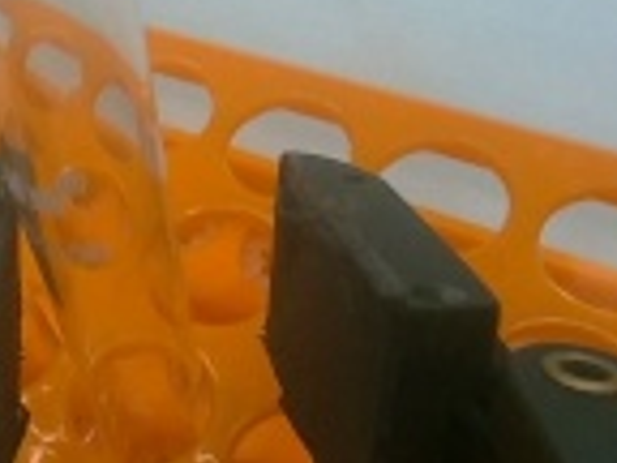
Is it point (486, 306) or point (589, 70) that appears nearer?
point (486, 306)

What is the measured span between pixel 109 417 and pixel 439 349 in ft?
0.153

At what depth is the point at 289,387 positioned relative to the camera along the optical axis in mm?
98

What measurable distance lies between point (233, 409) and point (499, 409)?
1.75 inches

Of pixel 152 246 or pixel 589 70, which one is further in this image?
pixel 589 70

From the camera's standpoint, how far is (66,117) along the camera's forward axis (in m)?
0.075

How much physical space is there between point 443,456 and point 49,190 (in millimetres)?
41

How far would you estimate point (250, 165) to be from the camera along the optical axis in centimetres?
14.2

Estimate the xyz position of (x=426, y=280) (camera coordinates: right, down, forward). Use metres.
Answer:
(0.009, 0.004, 0.081)

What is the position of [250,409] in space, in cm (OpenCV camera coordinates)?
(-0.7, 2.2, 11.5)

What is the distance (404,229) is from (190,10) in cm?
15.3

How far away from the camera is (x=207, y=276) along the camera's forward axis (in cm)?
12.2

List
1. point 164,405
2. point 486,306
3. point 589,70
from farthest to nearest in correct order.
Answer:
point 589,70, point 164,405, point 486,306

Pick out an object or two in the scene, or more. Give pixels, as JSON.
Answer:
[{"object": "uncapped clear glass tube", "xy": [83, 182]}]

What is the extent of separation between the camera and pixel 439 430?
3.23 inches

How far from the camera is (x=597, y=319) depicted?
0.125 meters

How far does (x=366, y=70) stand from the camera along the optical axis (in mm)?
216

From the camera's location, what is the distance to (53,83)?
72 mm
